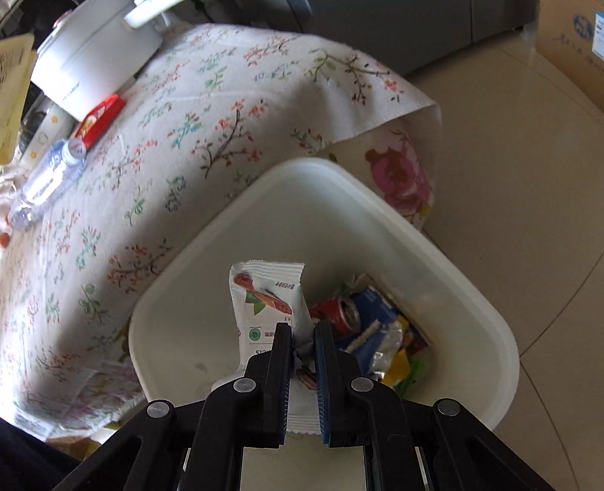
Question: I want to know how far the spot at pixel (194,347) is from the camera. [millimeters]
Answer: 238 mm

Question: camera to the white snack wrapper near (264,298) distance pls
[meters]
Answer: 0.130 m

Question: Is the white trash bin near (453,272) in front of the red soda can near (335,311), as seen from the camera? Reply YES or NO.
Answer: YES

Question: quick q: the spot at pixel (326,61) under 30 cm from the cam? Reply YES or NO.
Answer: YES

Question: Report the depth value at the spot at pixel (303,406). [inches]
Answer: 4.3 in

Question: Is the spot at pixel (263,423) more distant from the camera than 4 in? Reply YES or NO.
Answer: NO

